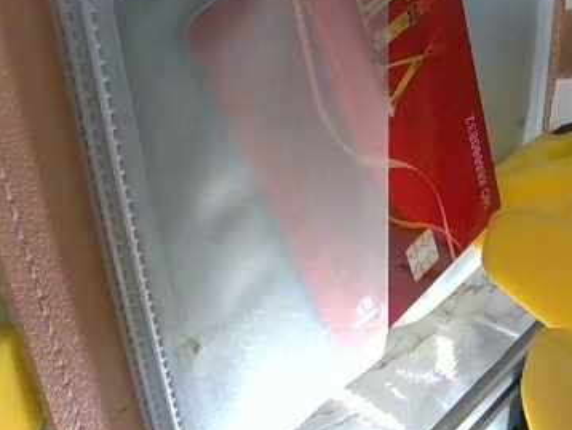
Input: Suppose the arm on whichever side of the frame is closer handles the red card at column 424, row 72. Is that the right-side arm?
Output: yes
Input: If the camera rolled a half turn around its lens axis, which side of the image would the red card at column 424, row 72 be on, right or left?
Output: left
